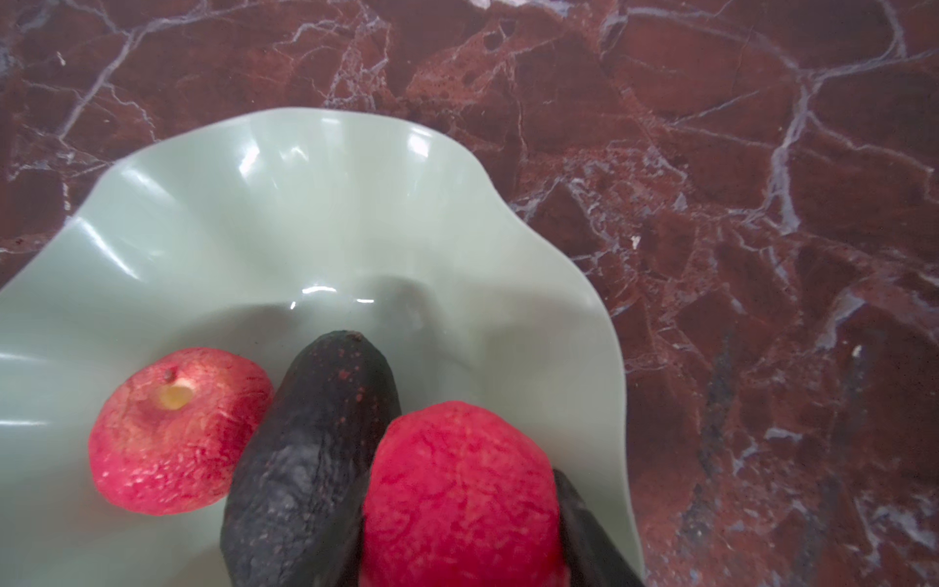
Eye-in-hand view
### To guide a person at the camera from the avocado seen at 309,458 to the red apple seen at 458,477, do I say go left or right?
right

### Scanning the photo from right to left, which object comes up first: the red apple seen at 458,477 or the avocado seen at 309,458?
the red apple

